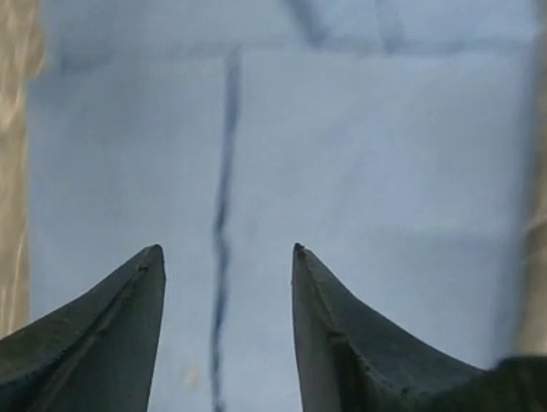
- Estimate the distance from the camera to the shirt near (377, 166). I need it in mm.
- 227 mm.
- Measure the straight-line distance from the spot at (77, 194) to the shirt near (377, 166). I need it in mm.
- 193 mm.
- Tell me which of the spot at (420, 297) and the spot at (77, 194) is more distant from the lens.
- The spot at (77, 194).
- Calculate the distance from the spot at (10, 250) to the spot at (68, 26). I need it in mm.
- 164 mm.
- If I'm looking through this camera, how far away is the spot at (319, 331) in mm?
- 96 mm.
- Report the point-to-point distance between the spot at (420, 297) and the spot at (469, 310). I need it in mm.
- 19 mm.
- The spot at (319, 331) from the spot at (349, 266), distance in mm?
- 145 mm.
